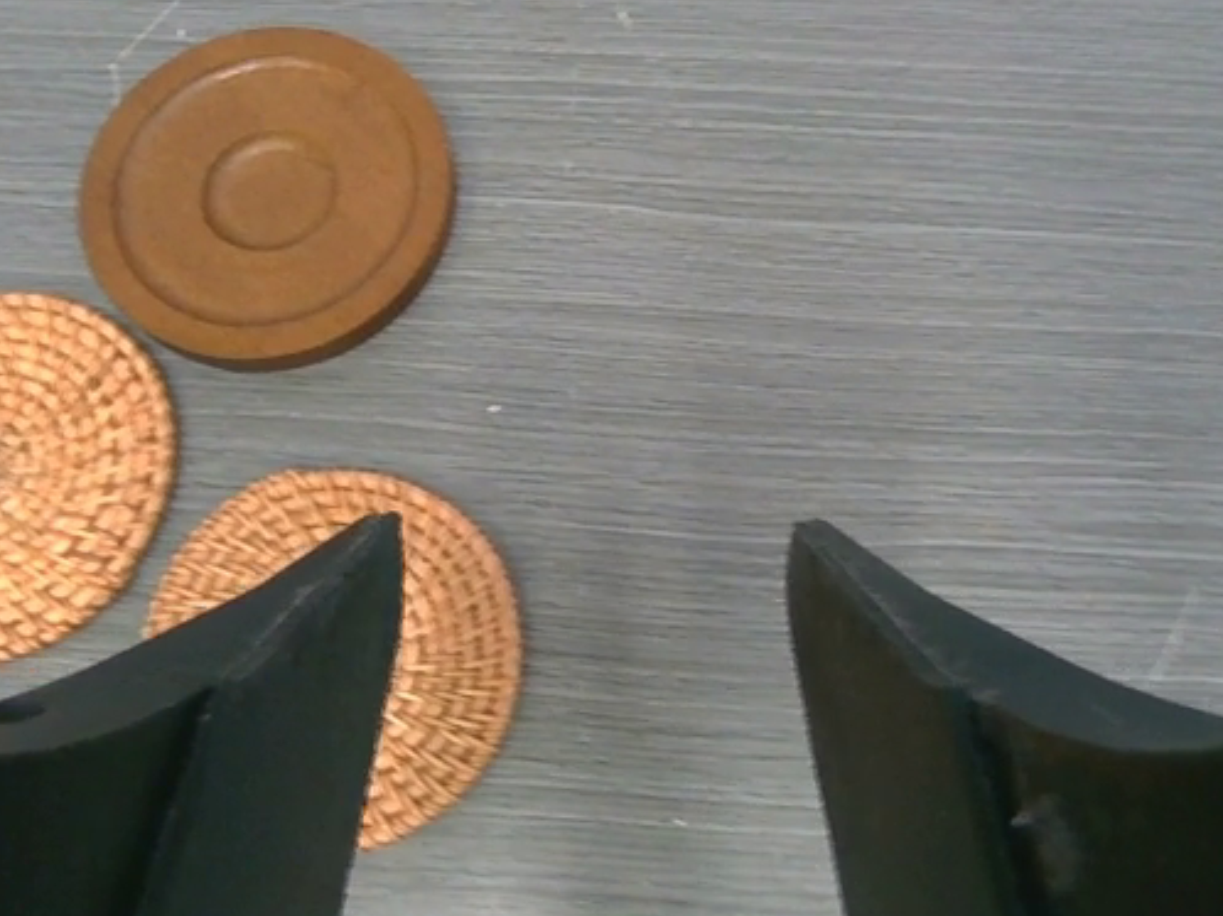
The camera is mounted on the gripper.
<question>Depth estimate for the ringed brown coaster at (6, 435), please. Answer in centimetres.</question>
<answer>About 26.4 cm from the camera.</answer>
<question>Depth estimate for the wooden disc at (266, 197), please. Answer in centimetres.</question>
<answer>About 28.6 cm from the camera.</answer>
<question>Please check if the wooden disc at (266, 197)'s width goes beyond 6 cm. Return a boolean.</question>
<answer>true</answer>
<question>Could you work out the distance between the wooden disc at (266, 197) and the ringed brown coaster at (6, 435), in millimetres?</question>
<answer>Approximately 98 mm.</answer>
